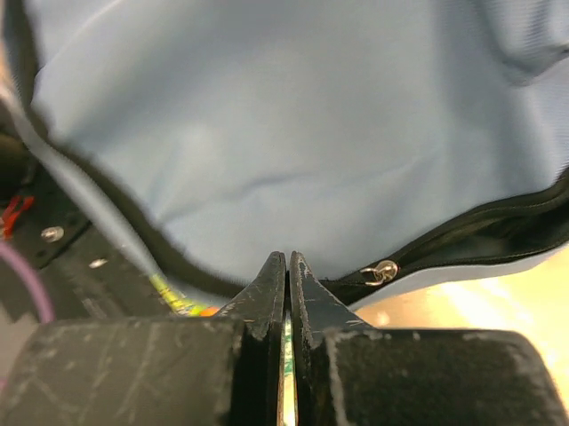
point (330, 29) distance from viewpoint - 16.5 centimetres
depth at point (466, 127) - 17.1 centimetres
depth of point (39, 224) - 32.0 centimetres
